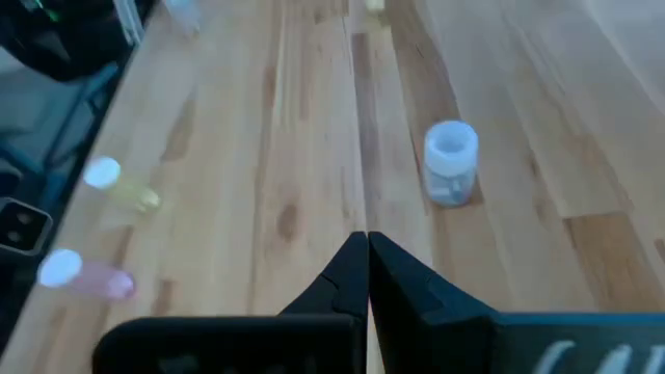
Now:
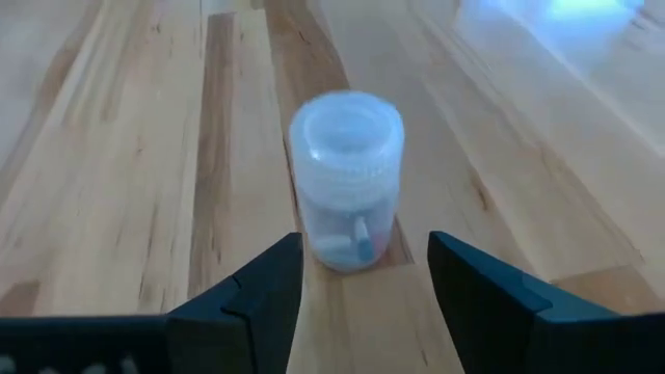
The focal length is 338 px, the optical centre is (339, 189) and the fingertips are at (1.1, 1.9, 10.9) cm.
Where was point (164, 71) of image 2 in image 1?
[330, 82]
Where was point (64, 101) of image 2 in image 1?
[278, 107]
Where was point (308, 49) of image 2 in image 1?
[422, 62]
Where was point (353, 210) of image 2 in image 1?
[451, 176]
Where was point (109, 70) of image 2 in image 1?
[297, 82]
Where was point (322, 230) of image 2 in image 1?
[435, 184]
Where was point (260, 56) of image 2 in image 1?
[390, 69]
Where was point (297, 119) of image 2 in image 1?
[427, 137]
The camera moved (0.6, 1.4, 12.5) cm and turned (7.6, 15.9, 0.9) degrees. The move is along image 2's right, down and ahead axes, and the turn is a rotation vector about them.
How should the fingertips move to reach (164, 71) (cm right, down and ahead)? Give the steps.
Same point in image 1: (330, 82)
Lens distortion: small
Corrected for the turn = (330, 82) rotated by (-7.6, -15.9, -0.9) degrees = (233, 127)
Shift in x = 233 - 164 = 69 px
Pixels from centre = 233 - 339 = -106 px
Depth = (focal length * move right - pixels from centre * move ahead) / shift = (338 * 0.6 - (-106) * 12.5) / 69 = (202.8 - (-1325)) / 69 = 1527.8 / 69 = 22.1 cm
Right of the camera ≈ -11.6 cm
Down from the camera ≈ -7.8 cm
Offset = (right, down, depth) - fingertips = (-11.6, -7.8, 22.1) - (1.1, 1.9, 10.9) = (-12.7, -9.7, 11.2) cm
Would the fingertips close on that exact spot? no
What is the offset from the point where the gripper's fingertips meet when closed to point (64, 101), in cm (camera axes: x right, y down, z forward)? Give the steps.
Same point in image 1: (278, 107)
Lens distortion: small
Corrected for the turn = (278, 107) rotated by (-7.6, -15.9, -0.9) degrees = (175, 150)
Shift in x = 175 - 64 = 111 px
Pixels from centre = 175 - 339 = -164 px
Depth = (focal length * move right - pixels from centre * move ahead) / shift = (338 * 0.6 - (-164) * 12.5) / 111 = (202.8 - (-2050)) / 111 = 2252.8 / 111 = 20.3 cm
Right of the camera ≈ -16.7 cm
Down from the camera ≈ -5.3 cm
Offset = (right, down, depth) - fingertips = (-16.7, -5.3, 20.3) - (1.1, 1.9, 10.9) = (-17.8, -7.2, 9.4) cm
Would the fingertips close on that exact spot? no
